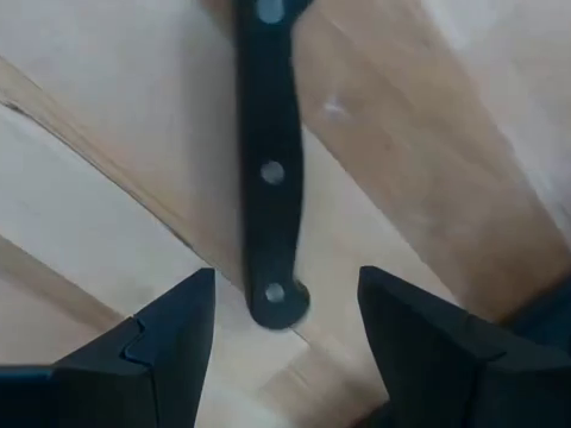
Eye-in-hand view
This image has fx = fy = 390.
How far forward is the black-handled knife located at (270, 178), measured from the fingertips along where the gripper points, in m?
0.014 m.
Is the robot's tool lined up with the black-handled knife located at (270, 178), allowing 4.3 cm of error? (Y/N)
Y.
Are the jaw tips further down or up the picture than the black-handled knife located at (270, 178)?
Down.
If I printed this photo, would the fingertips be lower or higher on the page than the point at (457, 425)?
Higher.
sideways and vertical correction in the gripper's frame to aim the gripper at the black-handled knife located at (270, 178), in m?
Left by 0.007 m, up by 0.026 m.
